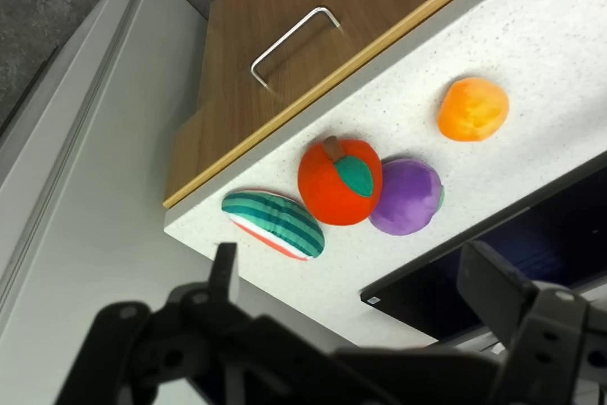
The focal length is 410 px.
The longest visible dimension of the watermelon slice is 12.1 cm.
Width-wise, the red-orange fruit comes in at 7.6 cm.
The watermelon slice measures 5.6 cm across.
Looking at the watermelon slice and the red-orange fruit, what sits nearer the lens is the red-orange fruit.
